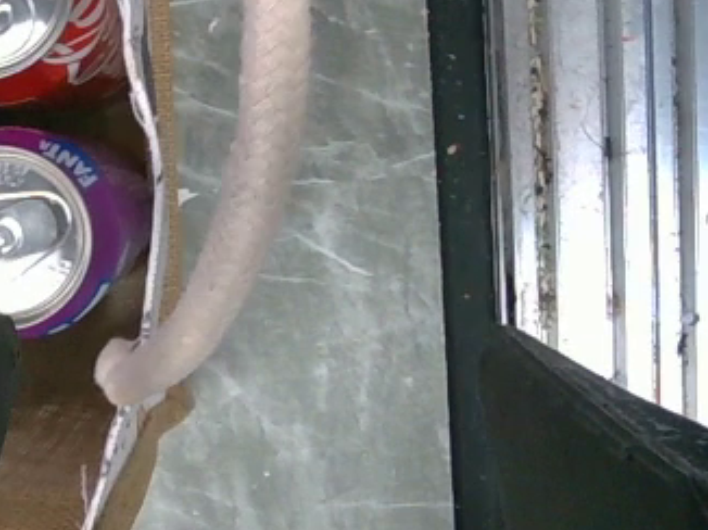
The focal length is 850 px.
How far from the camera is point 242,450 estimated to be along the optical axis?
14.59 inches

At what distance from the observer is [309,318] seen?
0.367m

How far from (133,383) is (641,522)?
0.382 feet

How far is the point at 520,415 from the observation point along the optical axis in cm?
13.3

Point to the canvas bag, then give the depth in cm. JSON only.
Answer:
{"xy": [61, 481], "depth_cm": 24.7}

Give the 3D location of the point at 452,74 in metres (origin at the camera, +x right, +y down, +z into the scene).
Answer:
(0.043, -0.084, 0.378)

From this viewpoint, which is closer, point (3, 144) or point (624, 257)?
point (3, 144)

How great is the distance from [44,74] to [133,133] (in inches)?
4.10

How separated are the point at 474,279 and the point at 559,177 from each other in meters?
0.058

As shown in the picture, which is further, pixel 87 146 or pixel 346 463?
pixel 346 463

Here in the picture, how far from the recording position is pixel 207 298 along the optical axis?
0.470 ft

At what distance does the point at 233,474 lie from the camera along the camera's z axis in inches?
14.62

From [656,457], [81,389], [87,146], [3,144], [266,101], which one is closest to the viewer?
[656,457]

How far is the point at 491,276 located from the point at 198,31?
0.550ft

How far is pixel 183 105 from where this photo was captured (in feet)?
1.145

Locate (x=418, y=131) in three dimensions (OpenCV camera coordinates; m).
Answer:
(0.026, -0.057, 0.363)

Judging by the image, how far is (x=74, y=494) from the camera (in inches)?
9.32

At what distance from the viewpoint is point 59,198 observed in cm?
23.8
